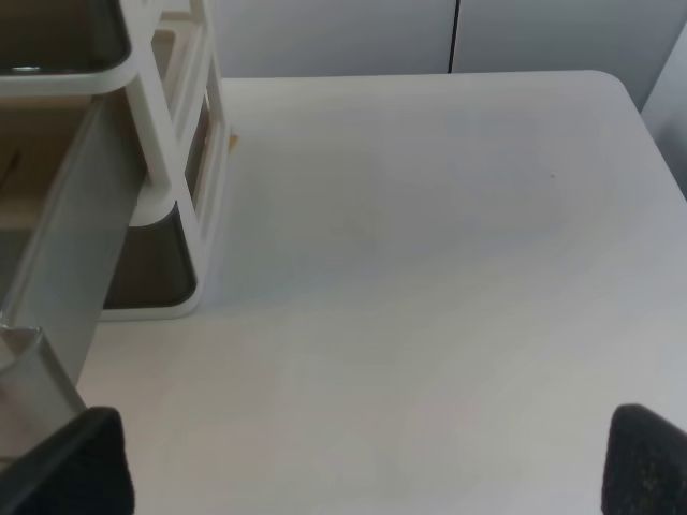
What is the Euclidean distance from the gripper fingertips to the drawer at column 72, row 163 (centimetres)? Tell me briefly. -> Close to 23.8 cm.
